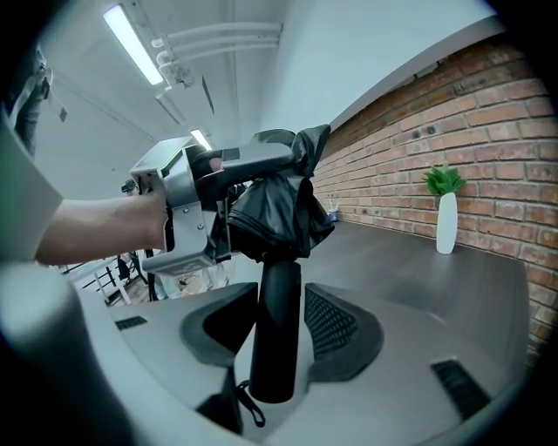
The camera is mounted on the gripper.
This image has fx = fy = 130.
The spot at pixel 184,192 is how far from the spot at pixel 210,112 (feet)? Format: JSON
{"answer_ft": 10.5}
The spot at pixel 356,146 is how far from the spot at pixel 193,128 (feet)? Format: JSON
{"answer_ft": 10.8}
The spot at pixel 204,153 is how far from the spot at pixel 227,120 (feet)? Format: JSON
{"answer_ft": 12.2}
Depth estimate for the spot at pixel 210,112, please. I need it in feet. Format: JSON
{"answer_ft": 6.8}
